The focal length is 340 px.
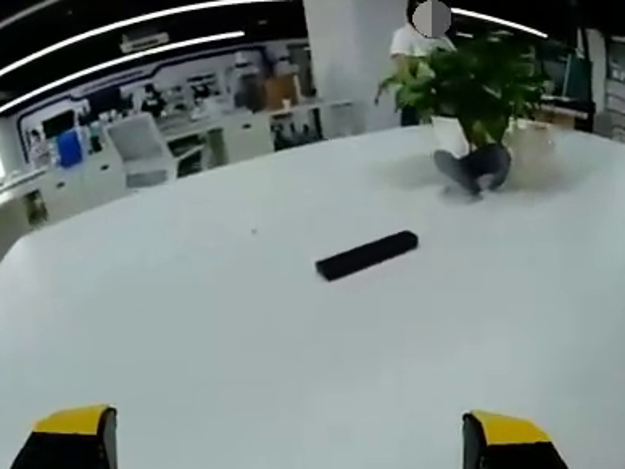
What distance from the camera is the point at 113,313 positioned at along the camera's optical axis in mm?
406

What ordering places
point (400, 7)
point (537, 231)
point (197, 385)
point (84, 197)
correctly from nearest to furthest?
point (197, 385)
point (537, 231)
point (84, 197)
point (400, 7)

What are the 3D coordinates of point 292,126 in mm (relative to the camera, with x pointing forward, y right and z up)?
(3724, -220, 1222)

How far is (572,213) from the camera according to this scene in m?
0.484

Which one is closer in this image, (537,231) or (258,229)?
(537,231)

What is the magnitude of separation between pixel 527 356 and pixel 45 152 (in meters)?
5.065

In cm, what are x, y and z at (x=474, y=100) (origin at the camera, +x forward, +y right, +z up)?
(60.0, 33.2, 27.1)

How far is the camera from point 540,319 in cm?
29.4

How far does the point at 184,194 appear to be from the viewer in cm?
86.2

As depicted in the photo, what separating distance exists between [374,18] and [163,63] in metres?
4.111

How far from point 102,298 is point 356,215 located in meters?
0.440

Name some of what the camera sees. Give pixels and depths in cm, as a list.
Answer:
- white table (244, 360): 31.5 cm
- black remote (366, 258): 44.5 cm

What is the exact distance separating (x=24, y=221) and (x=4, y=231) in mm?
233

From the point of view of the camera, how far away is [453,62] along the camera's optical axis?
0.615 m

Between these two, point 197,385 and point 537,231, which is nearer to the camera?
point 197,385

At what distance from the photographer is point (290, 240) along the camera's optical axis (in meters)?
0.529

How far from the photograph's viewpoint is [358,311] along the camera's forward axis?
0.360 metres

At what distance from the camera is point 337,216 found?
589mm
